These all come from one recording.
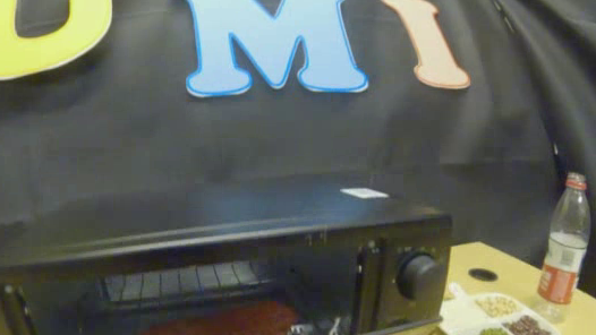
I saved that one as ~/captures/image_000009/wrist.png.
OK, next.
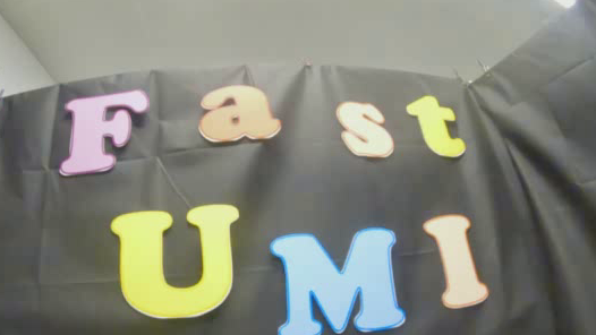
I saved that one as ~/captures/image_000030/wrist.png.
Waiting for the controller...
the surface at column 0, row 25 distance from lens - 187.4 cm
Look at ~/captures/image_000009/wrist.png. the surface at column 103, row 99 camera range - 56.2 cm
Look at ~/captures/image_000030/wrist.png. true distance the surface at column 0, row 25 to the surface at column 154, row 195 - 234.2 cm
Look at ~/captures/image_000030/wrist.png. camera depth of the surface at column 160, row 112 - 124.5 cm
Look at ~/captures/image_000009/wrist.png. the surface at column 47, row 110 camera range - 52.1 cm
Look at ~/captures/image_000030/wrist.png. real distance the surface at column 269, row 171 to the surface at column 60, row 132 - 77.0 cm
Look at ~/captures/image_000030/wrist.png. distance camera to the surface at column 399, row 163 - 126.7 cm
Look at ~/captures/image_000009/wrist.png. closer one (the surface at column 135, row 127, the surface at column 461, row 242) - the surface at column 135, row 127
